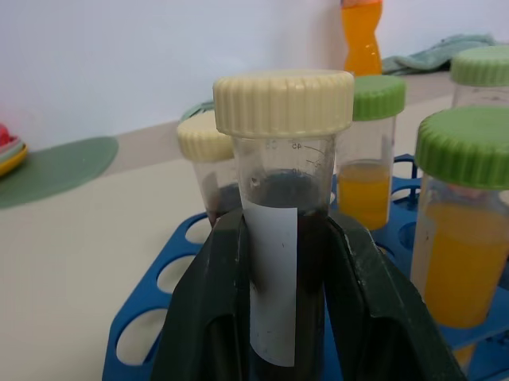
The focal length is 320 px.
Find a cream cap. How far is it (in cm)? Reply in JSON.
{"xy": [285, 103], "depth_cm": 6.3}
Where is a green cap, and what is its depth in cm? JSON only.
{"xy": [462, 150], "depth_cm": 8.2}
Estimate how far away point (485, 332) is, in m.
0.113
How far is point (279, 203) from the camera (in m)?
0.074
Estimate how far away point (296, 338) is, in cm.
8.9
